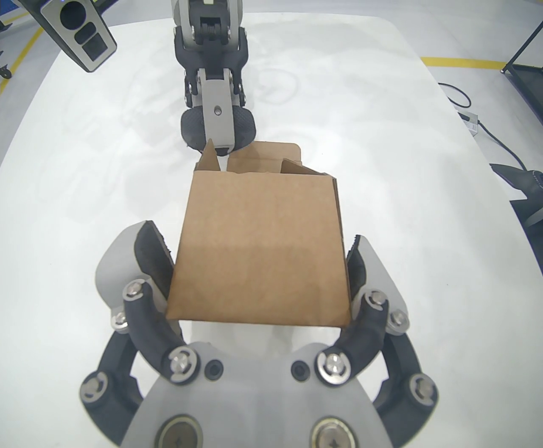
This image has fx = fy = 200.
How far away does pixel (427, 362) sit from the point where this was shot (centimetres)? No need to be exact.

15

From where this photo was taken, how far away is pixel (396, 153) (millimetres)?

227

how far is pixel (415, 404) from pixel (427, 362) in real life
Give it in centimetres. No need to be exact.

14

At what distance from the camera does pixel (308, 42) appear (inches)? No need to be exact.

12

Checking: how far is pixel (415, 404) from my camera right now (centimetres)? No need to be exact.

5

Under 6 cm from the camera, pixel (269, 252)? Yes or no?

No.

